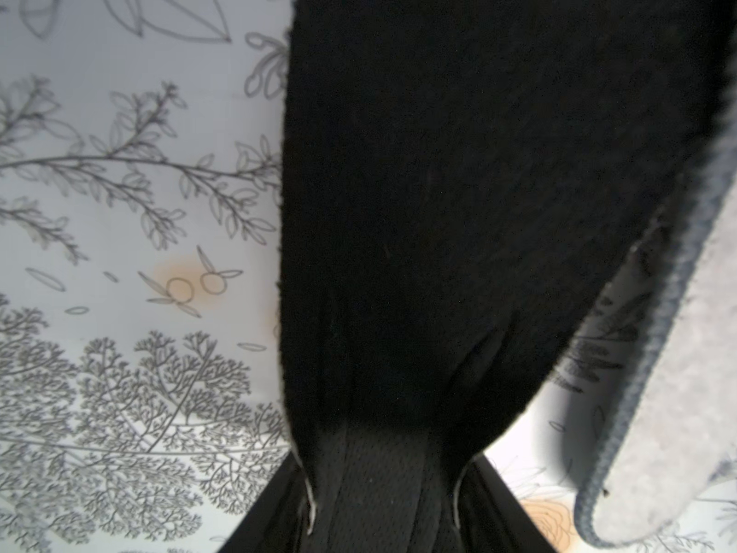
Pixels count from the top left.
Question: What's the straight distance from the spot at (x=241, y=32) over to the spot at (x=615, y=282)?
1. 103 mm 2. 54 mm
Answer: 1.

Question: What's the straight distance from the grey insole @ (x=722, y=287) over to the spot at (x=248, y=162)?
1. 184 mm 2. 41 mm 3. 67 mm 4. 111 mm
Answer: 4.

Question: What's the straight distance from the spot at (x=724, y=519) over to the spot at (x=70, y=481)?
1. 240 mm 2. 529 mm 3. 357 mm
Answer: 1.

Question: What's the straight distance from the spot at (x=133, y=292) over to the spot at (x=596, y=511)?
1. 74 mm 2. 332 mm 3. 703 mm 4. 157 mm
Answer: 4.

